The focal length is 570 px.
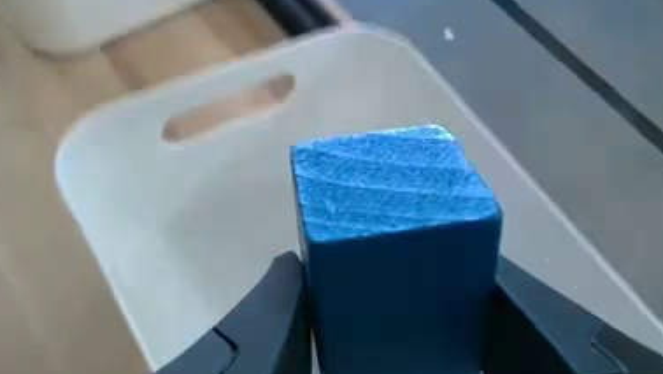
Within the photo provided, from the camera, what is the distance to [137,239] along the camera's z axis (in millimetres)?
244

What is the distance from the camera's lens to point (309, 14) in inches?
12.96

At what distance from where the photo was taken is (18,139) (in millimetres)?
269

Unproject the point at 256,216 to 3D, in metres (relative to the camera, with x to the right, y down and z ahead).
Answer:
(-0.035, 0.014, 0.266)

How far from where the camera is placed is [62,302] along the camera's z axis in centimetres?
23.3

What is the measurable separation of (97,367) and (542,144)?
147.6 centimetres

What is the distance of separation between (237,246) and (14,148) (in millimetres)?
115

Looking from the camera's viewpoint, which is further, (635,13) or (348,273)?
(635,13)

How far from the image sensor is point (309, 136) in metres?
0.261

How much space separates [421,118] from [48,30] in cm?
19.2

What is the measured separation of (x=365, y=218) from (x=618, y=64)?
195.0 cm

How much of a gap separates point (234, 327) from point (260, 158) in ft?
0.601

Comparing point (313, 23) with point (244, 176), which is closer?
point (244, 176)

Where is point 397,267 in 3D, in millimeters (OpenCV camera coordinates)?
(10, 12, 83)

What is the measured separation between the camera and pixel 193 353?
6.9 cm

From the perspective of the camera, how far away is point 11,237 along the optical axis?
24.3cm

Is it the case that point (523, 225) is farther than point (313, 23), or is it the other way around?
point (313, 23)

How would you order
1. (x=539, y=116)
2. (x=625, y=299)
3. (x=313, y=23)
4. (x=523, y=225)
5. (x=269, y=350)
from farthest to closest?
(x=539, y=116), (x=313, y=23), (x=523, y=225), (x=625, y=299), (x=269, y=350)

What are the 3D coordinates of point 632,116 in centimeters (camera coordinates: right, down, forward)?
(88.3, -20.6, 165.4)

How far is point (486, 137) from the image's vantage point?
0.209 metres

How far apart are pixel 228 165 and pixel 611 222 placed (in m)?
1.400

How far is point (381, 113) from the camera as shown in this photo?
252mm

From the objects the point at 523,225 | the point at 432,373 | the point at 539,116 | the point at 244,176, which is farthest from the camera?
the point at 539,116
